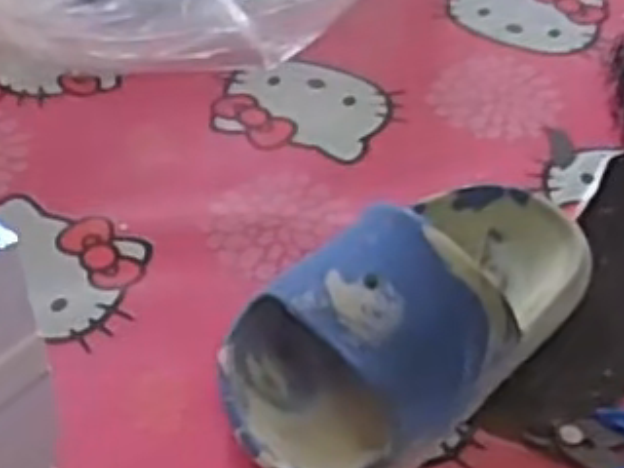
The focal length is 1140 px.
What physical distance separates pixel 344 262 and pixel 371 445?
66 millimetres

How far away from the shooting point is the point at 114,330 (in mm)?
458

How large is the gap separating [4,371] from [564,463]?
20.8 cm

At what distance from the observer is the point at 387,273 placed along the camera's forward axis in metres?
0.42

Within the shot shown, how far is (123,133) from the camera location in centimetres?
54.3

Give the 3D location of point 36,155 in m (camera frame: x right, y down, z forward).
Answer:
(-0.130, -0.037, 0.525)

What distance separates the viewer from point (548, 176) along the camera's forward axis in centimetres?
55.2

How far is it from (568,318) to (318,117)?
15.6cm

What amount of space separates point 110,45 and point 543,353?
0.23 metres

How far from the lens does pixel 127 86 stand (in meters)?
0.57

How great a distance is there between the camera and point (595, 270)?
0.51 metres

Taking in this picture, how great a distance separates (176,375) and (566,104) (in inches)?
10.07

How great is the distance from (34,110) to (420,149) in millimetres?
188

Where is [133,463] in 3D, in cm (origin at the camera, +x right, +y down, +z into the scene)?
(-6.5, 8.3, 41.7)

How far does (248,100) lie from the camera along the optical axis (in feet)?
1.84

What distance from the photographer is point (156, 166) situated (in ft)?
1.73

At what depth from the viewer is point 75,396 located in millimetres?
433

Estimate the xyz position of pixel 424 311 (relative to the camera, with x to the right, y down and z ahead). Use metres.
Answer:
(0.039, 0.027, 0.419)
